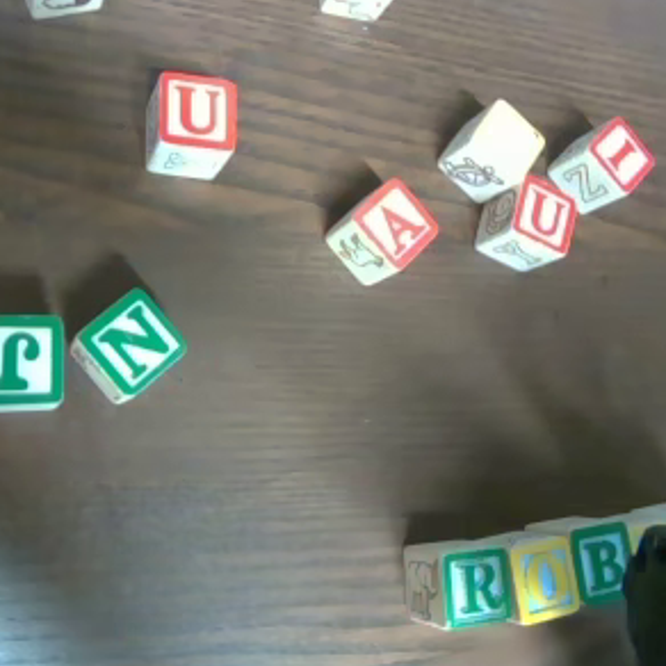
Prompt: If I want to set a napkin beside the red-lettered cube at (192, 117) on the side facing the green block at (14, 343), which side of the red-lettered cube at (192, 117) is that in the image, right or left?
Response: left

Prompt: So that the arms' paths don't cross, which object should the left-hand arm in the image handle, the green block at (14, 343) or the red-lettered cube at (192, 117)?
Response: the green block

